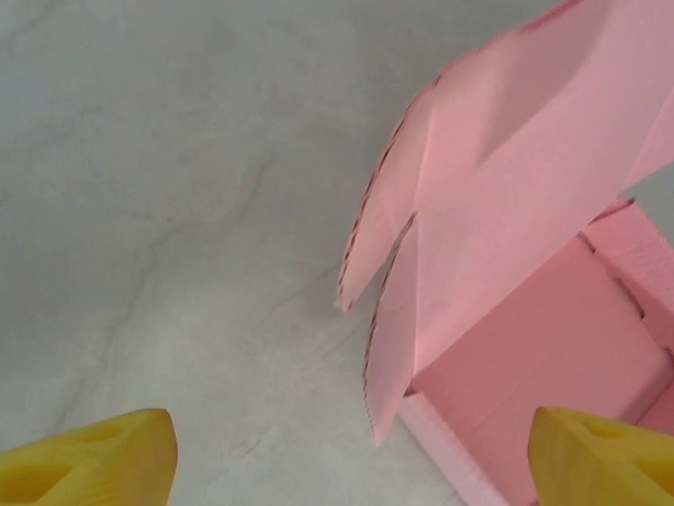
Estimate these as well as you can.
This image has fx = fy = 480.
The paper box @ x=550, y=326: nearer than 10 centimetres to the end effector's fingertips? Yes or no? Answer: No
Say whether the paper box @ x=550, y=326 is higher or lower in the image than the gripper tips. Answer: Higher
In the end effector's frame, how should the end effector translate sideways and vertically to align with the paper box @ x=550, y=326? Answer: Right 10.8 centimetres; down 7.4 centimetres
